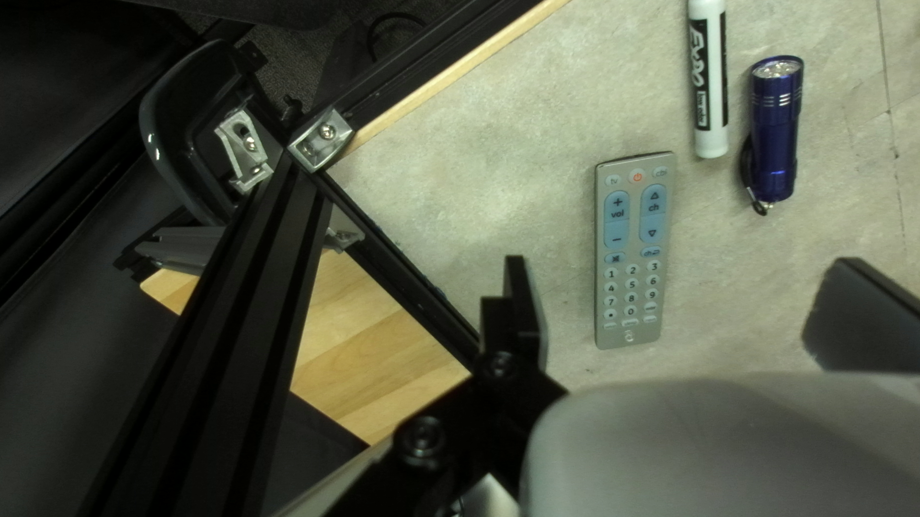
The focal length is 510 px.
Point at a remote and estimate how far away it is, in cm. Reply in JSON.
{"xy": [634, 180], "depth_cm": 30.8}
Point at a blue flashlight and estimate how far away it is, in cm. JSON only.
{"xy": [768, 153], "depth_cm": 30.6}
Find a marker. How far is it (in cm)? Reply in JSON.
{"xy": [714, 29], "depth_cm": 26.2}
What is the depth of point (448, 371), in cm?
42.4
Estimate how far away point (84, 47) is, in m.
0.781
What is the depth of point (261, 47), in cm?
110.5
